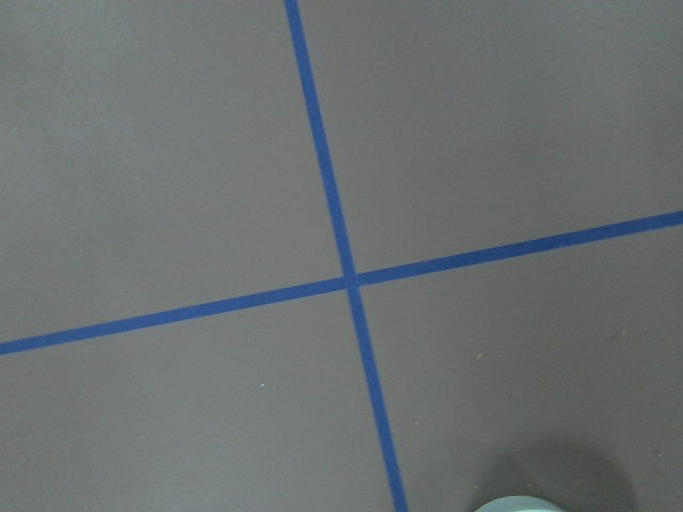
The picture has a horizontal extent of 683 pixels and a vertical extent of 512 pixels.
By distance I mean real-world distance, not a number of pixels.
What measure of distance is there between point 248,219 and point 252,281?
0.159 feet

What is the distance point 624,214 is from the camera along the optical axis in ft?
1.203

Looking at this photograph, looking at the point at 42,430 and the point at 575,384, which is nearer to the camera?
the point at 575,384

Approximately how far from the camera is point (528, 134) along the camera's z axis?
0.370m

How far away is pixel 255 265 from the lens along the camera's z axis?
0.386 metres

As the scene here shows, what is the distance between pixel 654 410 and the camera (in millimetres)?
365

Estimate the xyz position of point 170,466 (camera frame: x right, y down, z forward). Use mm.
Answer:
(-136, 166, 394)

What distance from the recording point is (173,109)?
0.389 meters

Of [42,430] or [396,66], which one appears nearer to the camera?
[396,66]

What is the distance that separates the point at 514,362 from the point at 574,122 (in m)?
0.185

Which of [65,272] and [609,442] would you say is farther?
[65,272]

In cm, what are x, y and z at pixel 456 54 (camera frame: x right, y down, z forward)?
(8.6, -15.3, 37.3)

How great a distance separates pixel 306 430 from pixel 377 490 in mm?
71

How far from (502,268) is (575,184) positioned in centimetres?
8.3

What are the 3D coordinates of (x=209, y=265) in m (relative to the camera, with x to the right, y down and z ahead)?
(-0.103, 0.005, 0.389)

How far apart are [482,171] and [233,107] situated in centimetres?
19.8

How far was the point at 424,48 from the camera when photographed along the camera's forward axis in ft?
1.229

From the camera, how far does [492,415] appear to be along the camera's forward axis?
375mm

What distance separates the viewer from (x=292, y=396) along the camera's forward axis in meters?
0.386

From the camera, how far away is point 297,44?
381 millimetres

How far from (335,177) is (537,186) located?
0.151 meters
